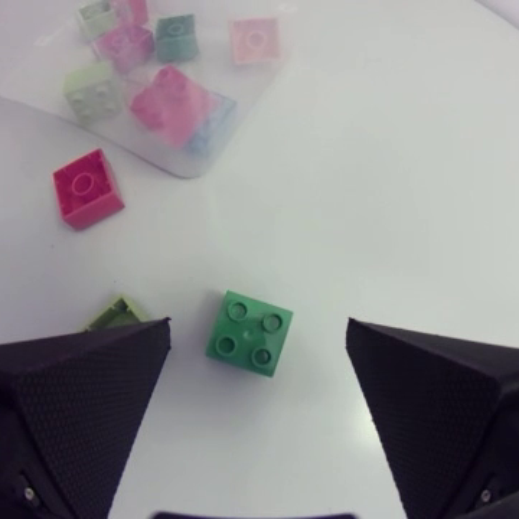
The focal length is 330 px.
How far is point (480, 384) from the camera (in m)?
0.04
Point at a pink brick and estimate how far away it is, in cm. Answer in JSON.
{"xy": [84, 179], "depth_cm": 15.6}
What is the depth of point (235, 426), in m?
0.14
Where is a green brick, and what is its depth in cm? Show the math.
Pixel: (251, 325)
Endpoints: (215, 322), (283, 345)
Span in the image = sqrt((283 - 215)^2 + (345 - 322)^2) = 72 px
Actual span ≈ 3.2 cm
Depth = focal length * actual span / span in the image = 330 * 3.2 / 72 = 14.7 cm
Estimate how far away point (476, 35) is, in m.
0.27
